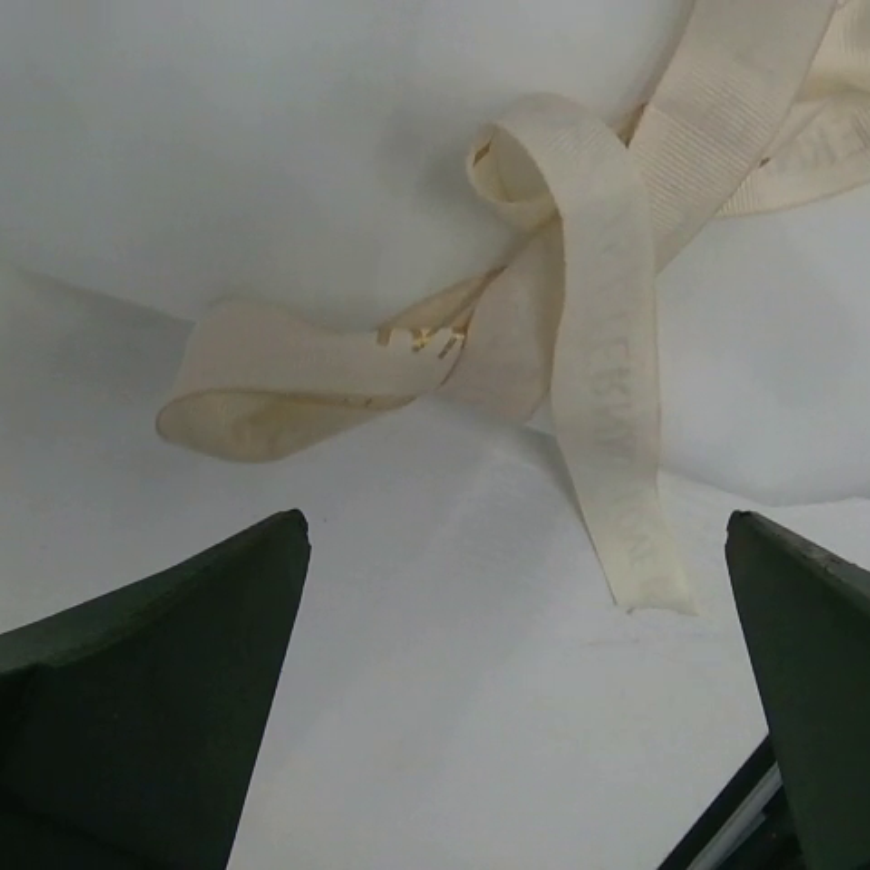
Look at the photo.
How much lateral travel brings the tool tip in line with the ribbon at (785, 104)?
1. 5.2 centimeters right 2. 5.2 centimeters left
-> 1. 5.2 centimeters right
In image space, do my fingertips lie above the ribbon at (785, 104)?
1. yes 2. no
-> 2. no
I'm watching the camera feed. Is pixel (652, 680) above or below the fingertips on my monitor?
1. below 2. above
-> 1. below
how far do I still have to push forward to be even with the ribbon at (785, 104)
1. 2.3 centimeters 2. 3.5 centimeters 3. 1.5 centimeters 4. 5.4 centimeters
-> 4. 5.4 centimeters
